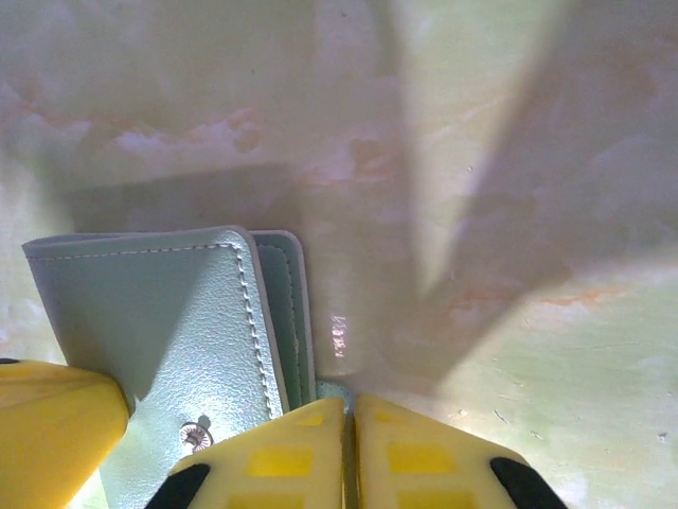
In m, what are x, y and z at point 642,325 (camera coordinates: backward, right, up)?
(-0.083, 0.061, -0.014)

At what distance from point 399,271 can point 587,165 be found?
0.04m

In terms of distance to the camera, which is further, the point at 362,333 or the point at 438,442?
the point at 362,333

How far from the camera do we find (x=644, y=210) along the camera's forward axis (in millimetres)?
77

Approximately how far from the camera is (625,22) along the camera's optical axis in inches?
2.77

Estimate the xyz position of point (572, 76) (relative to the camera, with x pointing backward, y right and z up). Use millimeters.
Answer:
(-75, 42, 33)

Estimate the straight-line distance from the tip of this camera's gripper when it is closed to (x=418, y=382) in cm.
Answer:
2.0

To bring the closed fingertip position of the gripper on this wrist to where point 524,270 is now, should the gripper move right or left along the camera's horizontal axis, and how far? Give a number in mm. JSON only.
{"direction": "right", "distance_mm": 37}

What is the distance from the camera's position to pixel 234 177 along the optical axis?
101 mm

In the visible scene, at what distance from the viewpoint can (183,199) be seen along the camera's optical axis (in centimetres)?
10.7

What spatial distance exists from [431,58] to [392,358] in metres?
0.07

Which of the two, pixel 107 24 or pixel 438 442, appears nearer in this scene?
pixel 438 442

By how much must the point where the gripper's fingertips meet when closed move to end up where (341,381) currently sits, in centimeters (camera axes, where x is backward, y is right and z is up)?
(-1.5, -0.2, 0.3)

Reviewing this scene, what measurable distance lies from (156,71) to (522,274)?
3.81 inches

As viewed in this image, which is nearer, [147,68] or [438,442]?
[438,442]

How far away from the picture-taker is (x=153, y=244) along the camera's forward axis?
0.09 metres

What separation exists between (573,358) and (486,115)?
5.5cm

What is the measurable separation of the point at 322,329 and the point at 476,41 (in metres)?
0.07

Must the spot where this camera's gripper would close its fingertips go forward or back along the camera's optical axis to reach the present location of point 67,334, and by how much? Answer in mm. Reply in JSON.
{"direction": "forward", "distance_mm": 20}

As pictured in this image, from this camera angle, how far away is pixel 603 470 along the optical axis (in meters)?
0.09

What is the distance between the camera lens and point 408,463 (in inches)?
2.72

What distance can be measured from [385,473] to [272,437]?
0.02 metres

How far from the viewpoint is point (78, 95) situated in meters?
0.11

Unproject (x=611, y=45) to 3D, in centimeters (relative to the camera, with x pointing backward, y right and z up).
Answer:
(-7.2, 4.7, 3.7)

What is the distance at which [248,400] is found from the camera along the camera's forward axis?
0.316ft
